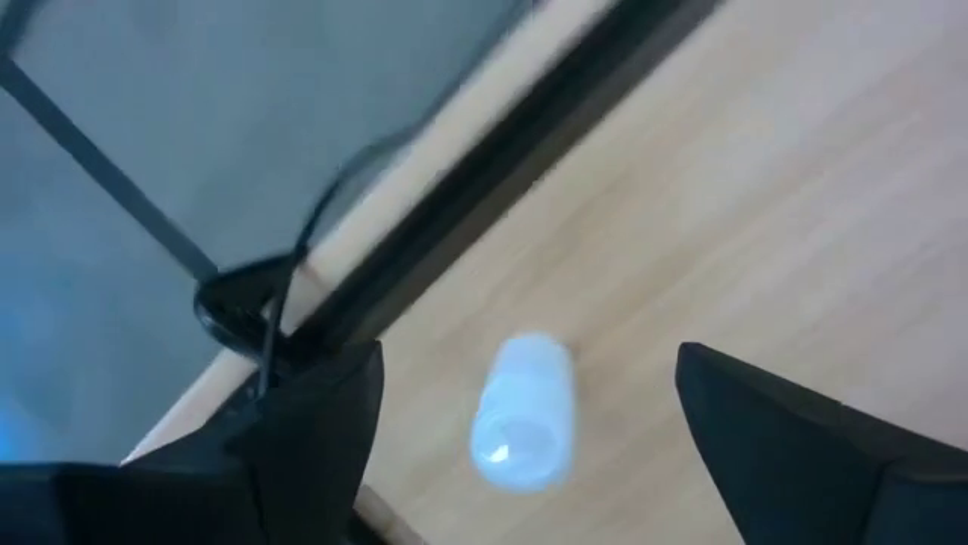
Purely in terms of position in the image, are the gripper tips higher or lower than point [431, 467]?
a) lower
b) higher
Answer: b
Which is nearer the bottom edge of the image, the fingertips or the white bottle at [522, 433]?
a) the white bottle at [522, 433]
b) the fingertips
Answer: a
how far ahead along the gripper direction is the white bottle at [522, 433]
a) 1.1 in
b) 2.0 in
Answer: a
